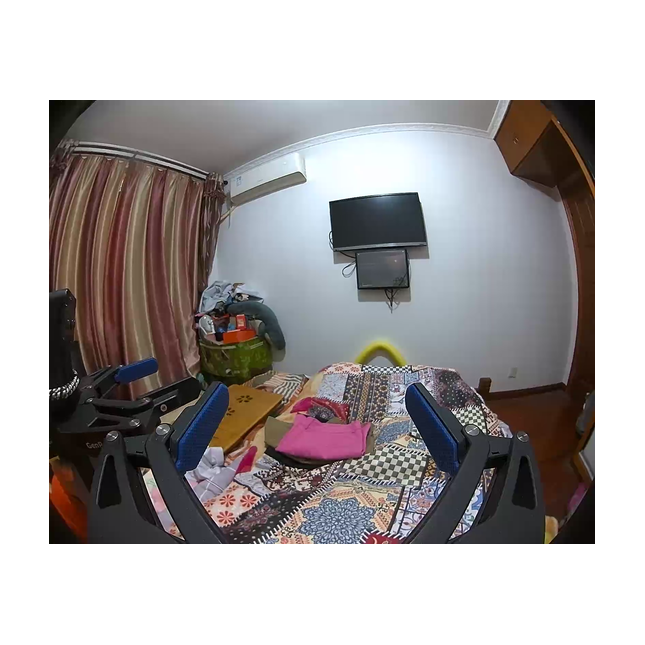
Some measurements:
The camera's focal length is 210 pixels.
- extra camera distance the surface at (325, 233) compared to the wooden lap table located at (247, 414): 2.8 ft.
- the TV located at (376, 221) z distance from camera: 4.6 ft.
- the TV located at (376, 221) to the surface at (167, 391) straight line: 5.4 ft.
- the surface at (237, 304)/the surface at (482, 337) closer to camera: The surface at (482, 337).
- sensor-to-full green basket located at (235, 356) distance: 5.3 ft.
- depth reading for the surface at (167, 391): 0.4 ft.
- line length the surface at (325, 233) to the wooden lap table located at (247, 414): 4.8 ft.
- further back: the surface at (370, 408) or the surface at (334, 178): The surface at (334, 178).
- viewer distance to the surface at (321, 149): 4.9 ft.
